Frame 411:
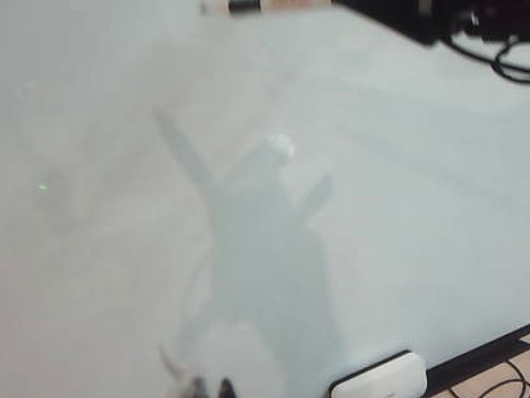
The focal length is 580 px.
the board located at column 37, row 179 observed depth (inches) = 22
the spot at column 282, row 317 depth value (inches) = 27
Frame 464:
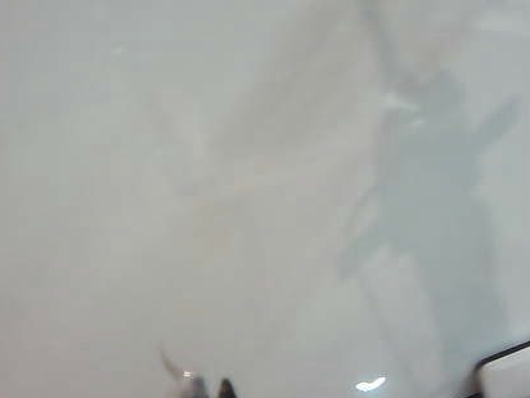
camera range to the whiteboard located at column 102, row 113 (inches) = 20
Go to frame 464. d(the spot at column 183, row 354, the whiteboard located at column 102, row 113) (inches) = 10
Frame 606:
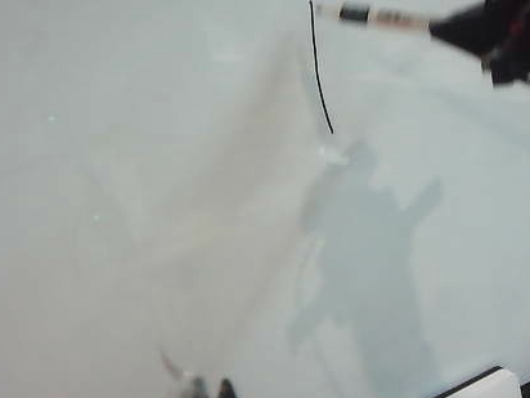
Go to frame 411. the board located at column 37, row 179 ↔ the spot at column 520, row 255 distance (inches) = 24
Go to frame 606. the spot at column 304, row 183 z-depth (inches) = 23
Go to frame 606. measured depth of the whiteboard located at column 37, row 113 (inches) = 20
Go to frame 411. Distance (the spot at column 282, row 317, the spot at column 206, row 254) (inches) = 5
